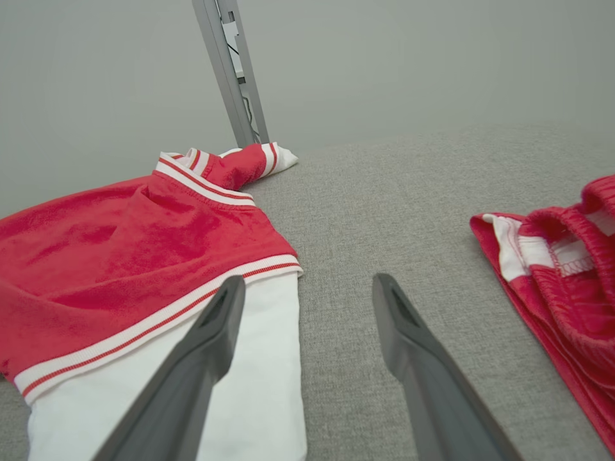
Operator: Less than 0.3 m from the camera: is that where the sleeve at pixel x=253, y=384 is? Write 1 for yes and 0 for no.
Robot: 1
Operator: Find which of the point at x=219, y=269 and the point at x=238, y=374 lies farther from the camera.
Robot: point at x=219, y=269
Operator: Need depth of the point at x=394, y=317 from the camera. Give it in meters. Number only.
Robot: 0.086
